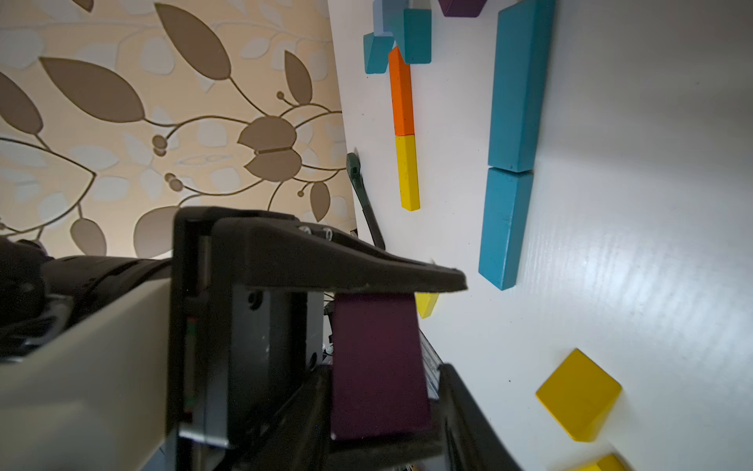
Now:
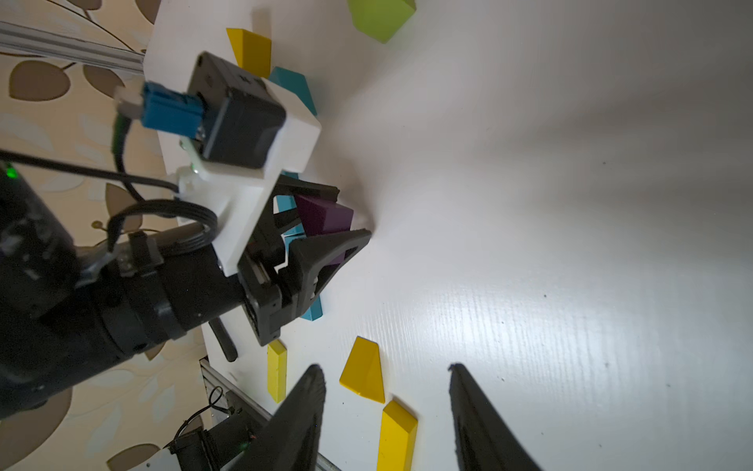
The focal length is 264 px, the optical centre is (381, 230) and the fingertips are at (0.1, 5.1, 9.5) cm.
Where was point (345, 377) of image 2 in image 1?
[546, 395]
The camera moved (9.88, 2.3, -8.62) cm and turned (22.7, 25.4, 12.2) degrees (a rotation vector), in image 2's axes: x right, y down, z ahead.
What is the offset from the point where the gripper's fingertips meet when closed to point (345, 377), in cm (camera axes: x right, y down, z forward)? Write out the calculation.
Same point in image 1: (546, 395)
Lens distortion: small
With the camera's turn undone = (546, 395) rotated by (-22.7, -25.4, -12.2) degrees = (484, 493)
Parallax in x = 484 - 345 = 139 px
Pixels from centre = 484 - 381 = 103 px
Depth = (focal length * move right - pixels from centre * move ahead) / parallax = (264 * 9.88 - 103 * (-8.62)) / 139 = (2608.32 - (-887.86)) / 139 = 3496.18 / 139 = 25.2 cm
Right of the camera: about -3.4 cm
Down from the camera: about 13.1 cm
Offset = (right, down, depth) - fingertips = (-3.4, 13.1, 25.2) - (0.1, 5.1, 9.5) = (-3.5, 8.0, 15.7) cm
Between the fingers? no
